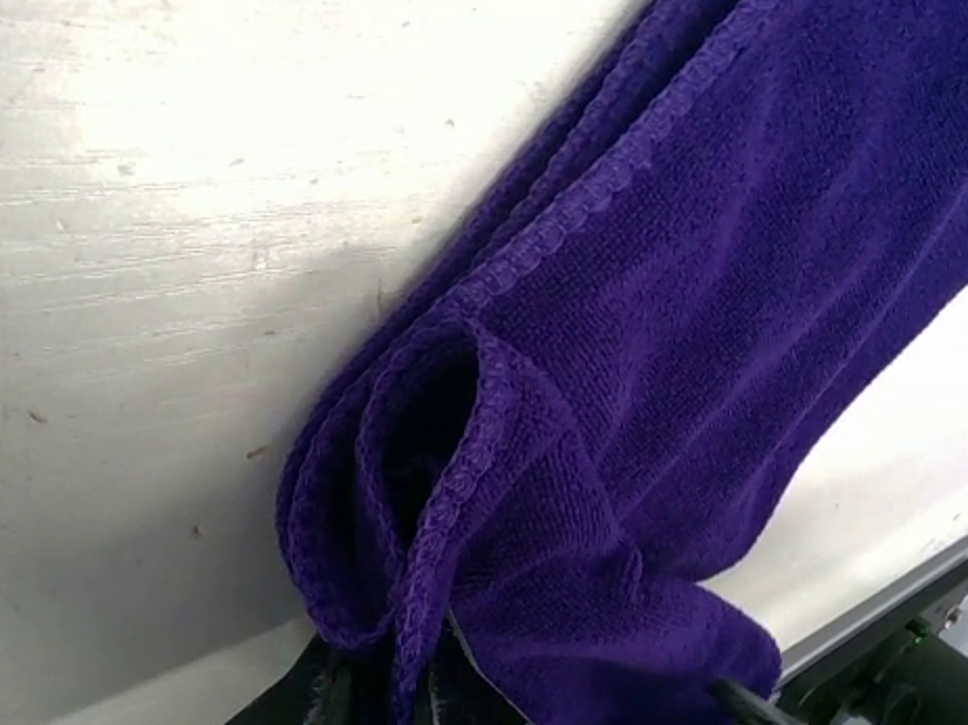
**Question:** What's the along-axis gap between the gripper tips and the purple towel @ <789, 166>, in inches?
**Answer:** 2.2 inches

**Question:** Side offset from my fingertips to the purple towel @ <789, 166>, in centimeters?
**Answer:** 7.1 centimeters right

